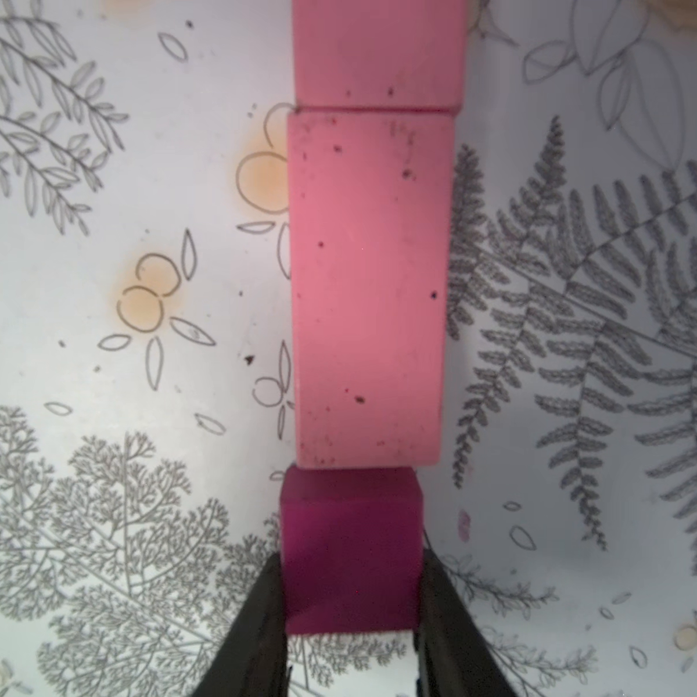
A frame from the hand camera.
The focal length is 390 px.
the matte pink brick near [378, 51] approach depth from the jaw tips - 1.5 centimeters
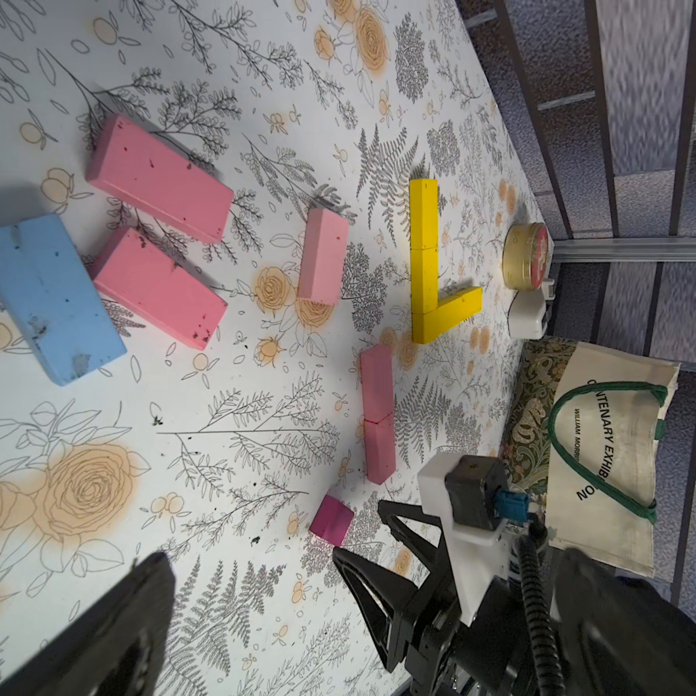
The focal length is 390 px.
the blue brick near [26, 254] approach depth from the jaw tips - 8.4 centimeters
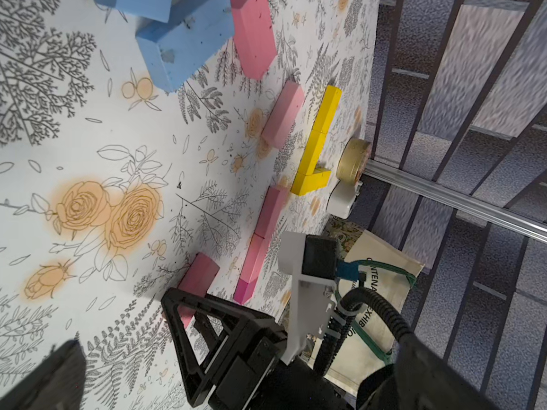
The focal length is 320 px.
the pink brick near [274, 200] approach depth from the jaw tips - 26.3 centimeters
